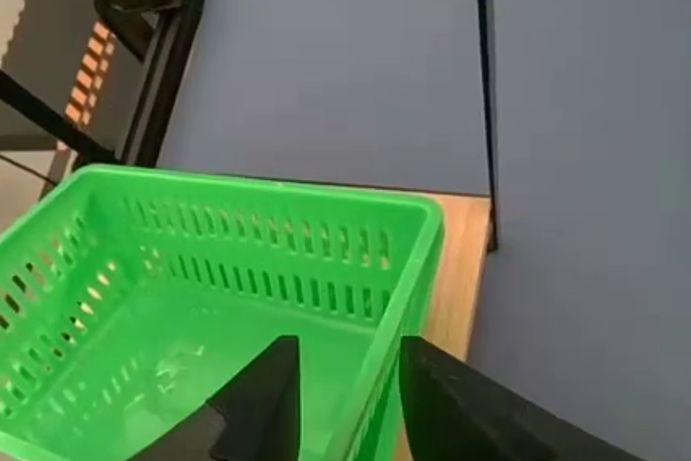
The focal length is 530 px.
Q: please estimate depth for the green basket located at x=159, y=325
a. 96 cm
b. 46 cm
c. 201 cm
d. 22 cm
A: d.
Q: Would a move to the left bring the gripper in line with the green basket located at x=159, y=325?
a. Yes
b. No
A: a.
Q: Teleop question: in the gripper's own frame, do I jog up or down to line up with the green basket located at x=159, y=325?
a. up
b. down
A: b.
